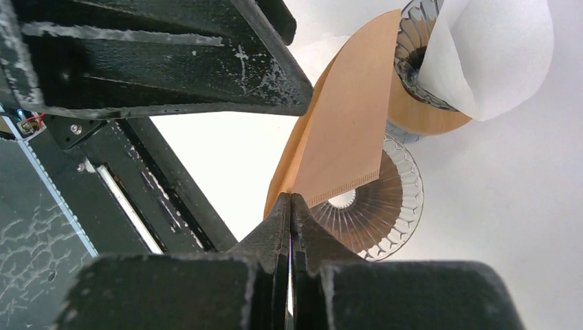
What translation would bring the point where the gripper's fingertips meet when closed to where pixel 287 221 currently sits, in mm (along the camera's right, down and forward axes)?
(-1, 3, -44)

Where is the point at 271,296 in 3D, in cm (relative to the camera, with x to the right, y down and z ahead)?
(-0.4, 2.1, 4.7)

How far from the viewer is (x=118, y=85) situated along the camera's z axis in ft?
0.291

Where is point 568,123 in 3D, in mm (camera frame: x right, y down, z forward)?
(367, -56, 391)

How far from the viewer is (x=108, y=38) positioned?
0.079 meters

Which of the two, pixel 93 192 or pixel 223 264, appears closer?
pixel 223 264

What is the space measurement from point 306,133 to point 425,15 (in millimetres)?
194

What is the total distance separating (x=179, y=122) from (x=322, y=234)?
0.371 m

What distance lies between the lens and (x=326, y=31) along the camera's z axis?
416mm

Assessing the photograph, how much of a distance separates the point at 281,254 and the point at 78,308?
0.050m

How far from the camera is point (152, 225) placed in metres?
0.396

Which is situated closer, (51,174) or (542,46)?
(542,46)

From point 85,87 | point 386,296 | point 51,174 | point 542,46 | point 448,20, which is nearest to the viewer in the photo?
point 386,296

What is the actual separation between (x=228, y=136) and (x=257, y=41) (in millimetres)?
329

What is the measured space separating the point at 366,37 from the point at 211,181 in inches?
12.00

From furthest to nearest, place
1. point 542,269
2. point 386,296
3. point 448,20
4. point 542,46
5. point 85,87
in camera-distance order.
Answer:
point 542,269 → point 448,20 → point 542,46 → point 85,87 → point 386,296

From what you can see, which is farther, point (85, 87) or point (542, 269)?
point (542, 269)

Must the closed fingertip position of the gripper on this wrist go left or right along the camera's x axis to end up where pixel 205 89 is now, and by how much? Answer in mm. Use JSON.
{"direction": "left", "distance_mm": 27}

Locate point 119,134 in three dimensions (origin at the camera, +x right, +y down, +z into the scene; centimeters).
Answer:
(-24.2, -4.3, 41.0)

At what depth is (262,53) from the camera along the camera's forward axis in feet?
0.298

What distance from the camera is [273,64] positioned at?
0.095 meters

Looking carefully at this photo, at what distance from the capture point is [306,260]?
0.070 m

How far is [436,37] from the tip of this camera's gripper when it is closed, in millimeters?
178

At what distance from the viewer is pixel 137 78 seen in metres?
0.090

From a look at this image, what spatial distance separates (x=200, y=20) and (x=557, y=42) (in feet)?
1.707

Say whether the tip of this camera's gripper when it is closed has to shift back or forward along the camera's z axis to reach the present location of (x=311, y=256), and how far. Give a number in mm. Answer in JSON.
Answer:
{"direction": "back", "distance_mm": 77}

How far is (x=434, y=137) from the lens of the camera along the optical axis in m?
0.395
